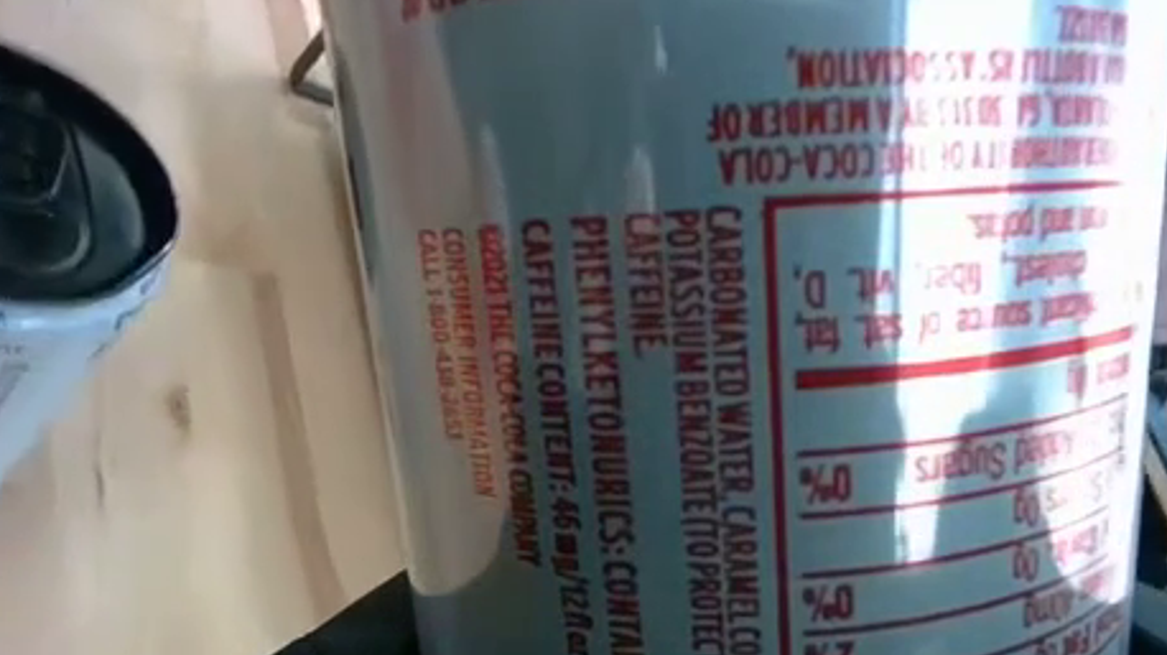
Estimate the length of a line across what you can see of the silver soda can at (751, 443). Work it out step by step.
Actual size ≈ 6.2 cm
Edges: (396, 443), (1140, 443)
Apparent size = 1140 - 396 = 744 px
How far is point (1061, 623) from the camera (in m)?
0.064
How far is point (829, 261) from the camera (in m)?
0.055
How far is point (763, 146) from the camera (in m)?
0.054
